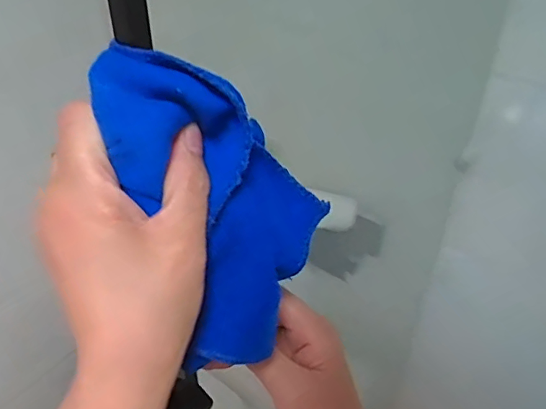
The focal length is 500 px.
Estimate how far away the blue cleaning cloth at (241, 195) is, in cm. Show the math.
Endpoints: (143, 49), (255, 363)
Physical span ≈ 15.2 cm
Span in the image = sqrt((255 - 143)^2 + (363 - 49)^2) = 333 px
Depth = focal length * physical span / span in the image = 500 * 15.2 / 333 = 22.8 cm
